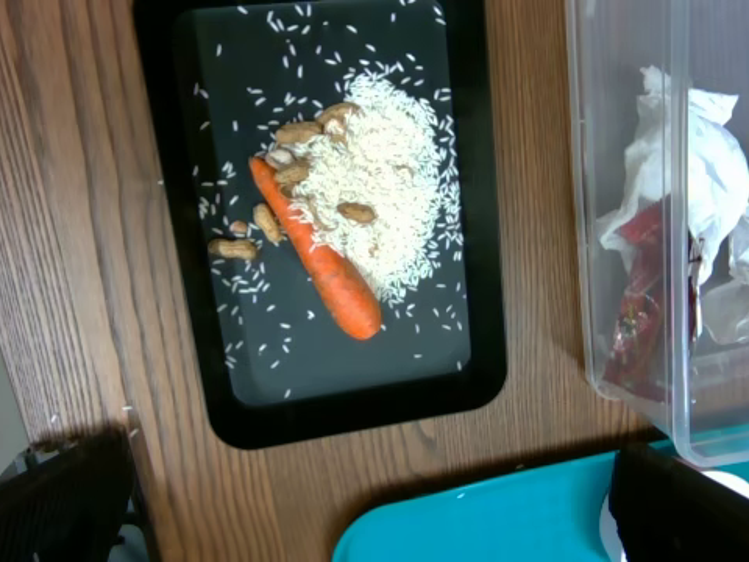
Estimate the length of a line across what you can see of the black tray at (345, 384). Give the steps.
True span ≈ 20.5 cm
Edges: (174, 226), (495, 204)
Span in pixels = √((495 - 174)² + (226 - 204)²) = 322 px
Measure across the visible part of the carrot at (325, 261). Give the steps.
True span ≈ 12.7 cm
Edges: (262, 159), (372, 336)
Span in pixels = √((372 - 262)² + (336 - 159)²) = 208 px
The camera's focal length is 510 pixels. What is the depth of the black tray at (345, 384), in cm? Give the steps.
Distance from the camera = focal length × true span / span in pixels = 510 × 20.5 / 322 = 32.5 cm
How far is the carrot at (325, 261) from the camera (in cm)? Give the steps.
Distance from the camera = focal length × true span / span in pixels = 510 × 12.7 / 208 = 31.1 cm
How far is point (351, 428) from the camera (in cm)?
34.4
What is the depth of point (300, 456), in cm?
35.1
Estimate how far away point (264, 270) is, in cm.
32.0
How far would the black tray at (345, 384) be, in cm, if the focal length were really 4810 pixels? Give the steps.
Distance from the camera = focal length × true span / span in pixels = 4810 × 20.5 / 322 = 306.2 cm
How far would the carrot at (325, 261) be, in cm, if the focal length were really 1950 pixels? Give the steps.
Distance from the camera = focal length × true span / span in pixels = 1950 × 12.7 / 208 = 119.1 cm
